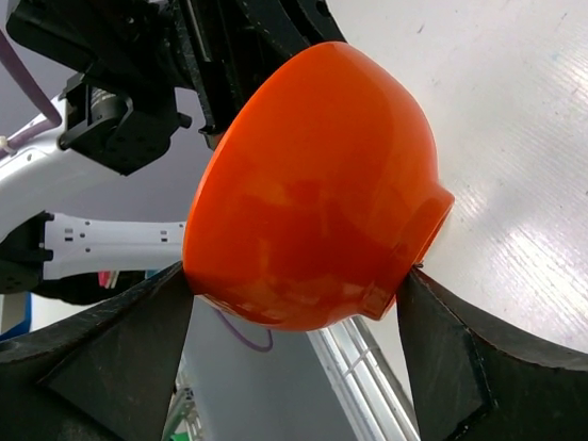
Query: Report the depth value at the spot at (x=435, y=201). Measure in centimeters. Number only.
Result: 13.3
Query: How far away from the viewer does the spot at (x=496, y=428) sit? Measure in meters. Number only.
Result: 0.067
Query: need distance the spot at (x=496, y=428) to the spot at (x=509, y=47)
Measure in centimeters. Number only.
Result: 43.3
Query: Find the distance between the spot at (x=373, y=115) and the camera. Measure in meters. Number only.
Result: 0.122
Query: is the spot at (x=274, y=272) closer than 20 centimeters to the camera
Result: Yes.
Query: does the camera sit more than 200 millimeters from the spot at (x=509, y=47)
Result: Yes.
